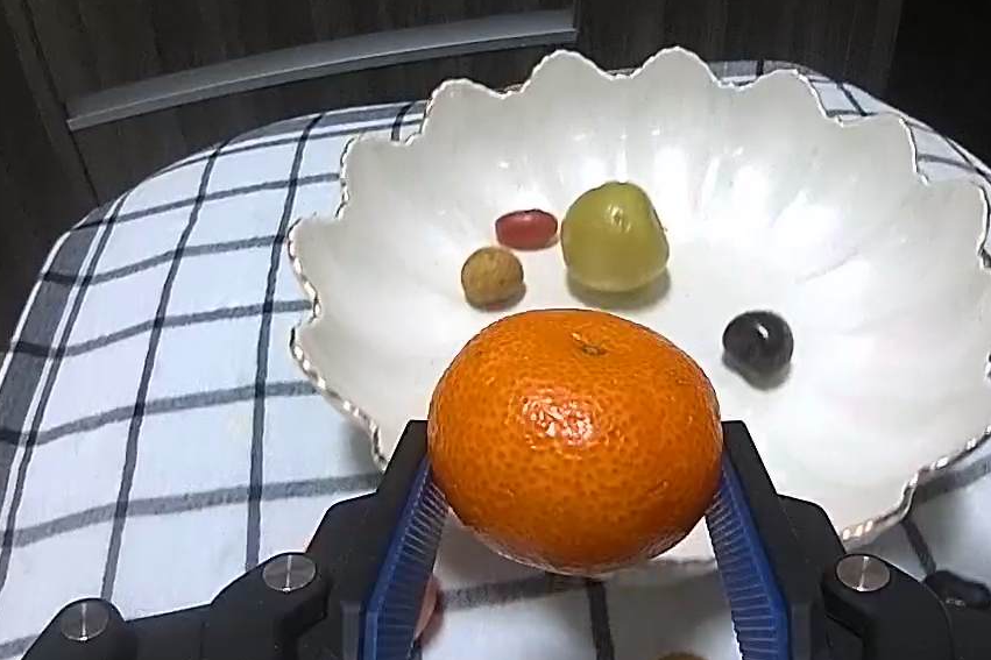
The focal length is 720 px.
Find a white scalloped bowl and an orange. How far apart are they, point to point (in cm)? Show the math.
White scalloped bowl: at (799, 213), depth ≈ 34.6 cm
Orange: at (572, 433), depth ≈ 9.2 cm
Gap across the image ≈ 12.2 cm
Depth gap = 34.6 − 9.2 = 25.4 cm
Distance = √(gap across the image² + depth gap²) = √(12.2² + 25.4²) = 28.2 cm
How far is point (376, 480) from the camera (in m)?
0.25
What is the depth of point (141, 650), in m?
0.06
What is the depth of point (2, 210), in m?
0.68
